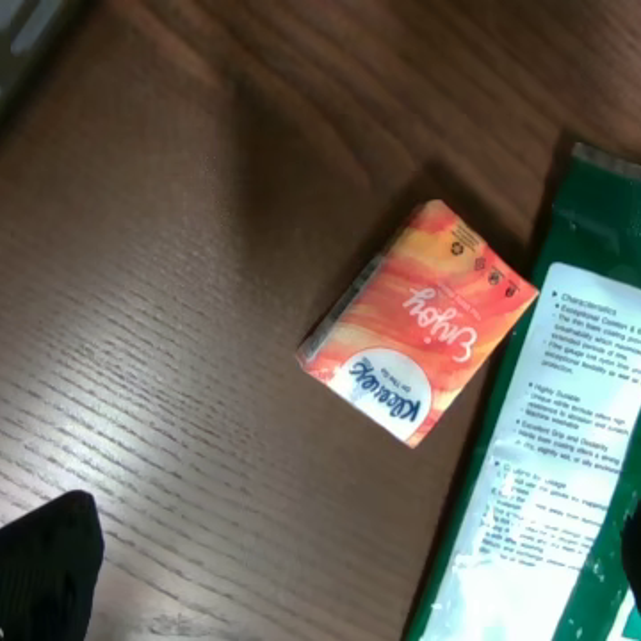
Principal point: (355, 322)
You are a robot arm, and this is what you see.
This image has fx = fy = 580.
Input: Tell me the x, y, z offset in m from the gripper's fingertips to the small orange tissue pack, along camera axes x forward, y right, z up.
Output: (0.106, 0.029, 0.041)
